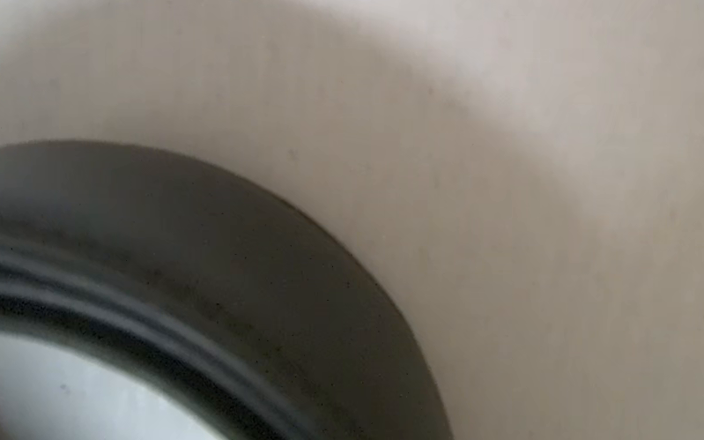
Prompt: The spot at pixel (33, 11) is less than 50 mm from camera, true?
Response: no

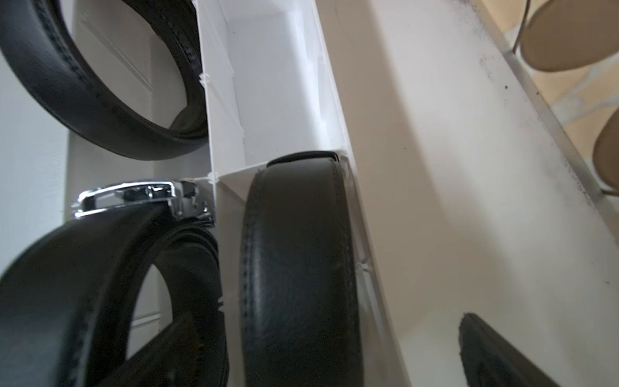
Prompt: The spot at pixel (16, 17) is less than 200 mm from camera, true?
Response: yes

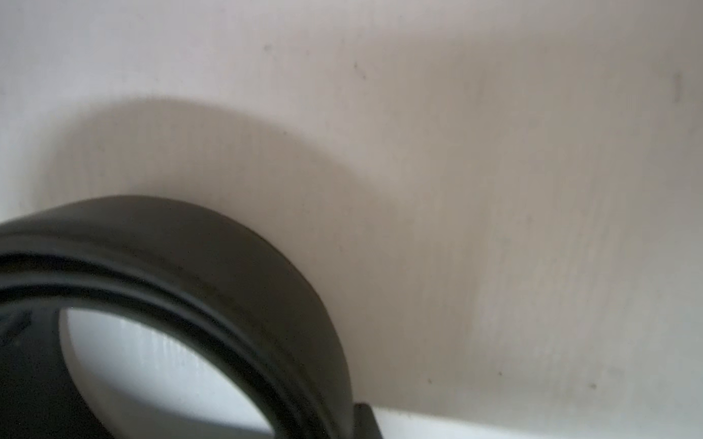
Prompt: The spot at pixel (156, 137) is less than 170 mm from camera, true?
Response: yes

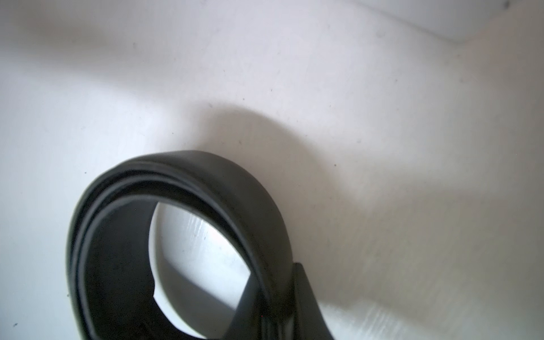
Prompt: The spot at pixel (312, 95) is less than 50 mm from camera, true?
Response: no

